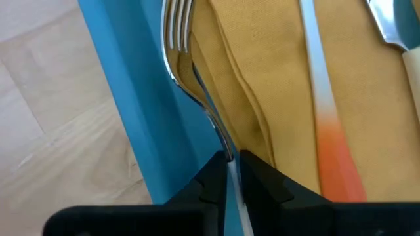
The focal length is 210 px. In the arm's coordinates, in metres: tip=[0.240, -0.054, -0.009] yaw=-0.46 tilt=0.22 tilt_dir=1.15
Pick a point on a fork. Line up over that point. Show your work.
Fork: at (190, 72)
Spot straight below the gripper: (230, 156)
Offset right in the picture ≈ -0.020 m
Offset up in the picture ≈ 0.043 m
Picture right, in the arm's axes = (cos(yaw), sin(yaw)) = (cos(-0.46), sin(-0.46)) = (0.896, -0.444)
Picture up, in the arm's axes = (-sin(yaw), cos(yaw)) = (0.444, 0.896)
Move = offset right · picture right + offset up · picture up = -0.020 · (0.896, -0.444) + 0.043 · (0.444, 0.896) = (0.001, 0.047) m
New position = tip + move = (0.240, -0.054) + (0.001, 0.047) = (0.241, -0.007) m
Length of the move = √(0.001² + 0.047²) = 0.047 m
Lined up before moving (within 0.02 m)? 0.047 ≥ 0.02, so no
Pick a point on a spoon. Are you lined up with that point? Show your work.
Spoon: at (392, 23)
Spot straight below the gripper: (230, 156)
Offset right in the picture ≈ 0.078 m
Offset up in the picture ≈ 0.065 m
Picture right, in the arm's axes = (cos(yaw), sin(yaw)) = (cos(-0.46), sin(-0.46)) = (0.896, -0.444)
Picture up, in the arm's axes = (-sin(yaw), cos(yaw)) = (0.444, 0.896)
Move = offset right · picture right + offset up · picture up = 0.078 · (0.896, -0.444) + 0.065 · (0.444, 0.896) = (0.099, 0.024) m
New position = tip + move = (0.240, -0.054) + (0.099, 0.024) = (0.339, -0.030) m
Length of the move = √(0.099² + 0.024²) = 0.102 m
Lined up (within 0.02 m)? 0.102 ≥ 0.02, so no
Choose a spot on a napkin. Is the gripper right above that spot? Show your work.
Napkin: at (276, 85)
Spot straight below the gripper: (230, 156)
Offset right in the picture ≈ 0.021 m
Offset up in the picture ≈ 0.036 m
Picture right, in the arm's axes = (cos(yaw), sin(yaw)) = (cos(-0.46), sin(-0.46)) = (0.896, -0.444)
Picture up, in the arm's axes = (-sin(yaw), cos(yaw)) = (0.444, 0.896)
Move = offset right · picture right + offset up · picture up = 0.021 · (0.896, -0.444) + 0.036 · (0.444, 0.896) = (0.035, 0.023) m
New position = tip + move = (0.240, -0.054) + (0.035, 0.023) = (0.275, -0.031) m
Length of the move = √(0.035² + 0.023²) = 0.042 m
Lined up (within 0.02 m)? 0.042 ≥ 0.02, so no
